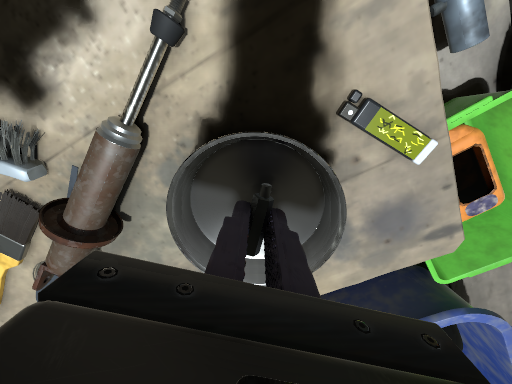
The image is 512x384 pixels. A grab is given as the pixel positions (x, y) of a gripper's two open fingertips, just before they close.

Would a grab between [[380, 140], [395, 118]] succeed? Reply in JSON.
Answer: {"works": false, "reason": "too_narrow"}

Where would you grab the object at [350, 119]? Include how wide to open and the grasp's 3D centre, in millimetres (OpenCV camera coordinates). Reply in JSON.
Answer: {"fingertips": [[366, 150], [404, 101]], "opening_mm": 46, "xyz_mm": [108, -54, 200]}

